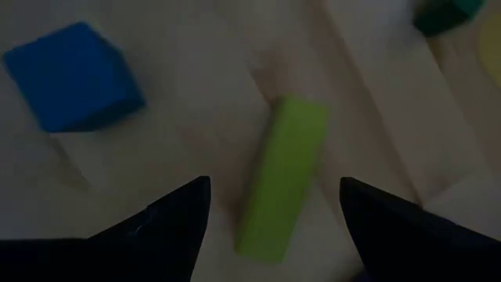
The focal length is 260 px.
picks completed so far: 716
how much further forward from fingertips to the light green bar at (282, 176)
(Unit: centimetres)
0.9
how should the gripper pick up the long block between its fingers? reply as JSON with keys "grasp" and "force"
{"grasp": "close the fingers across its narrow sides, near the middle", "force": "gentle but firm"}
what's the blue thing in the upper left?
It's a blue cube-shaped block.
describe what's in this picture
A dim view of dark gripper fingers over a light surface with a long light green block, a blue cube, and a dark green object and part of something yellow near the top right.
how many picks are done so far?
716 picks have been completed so far.
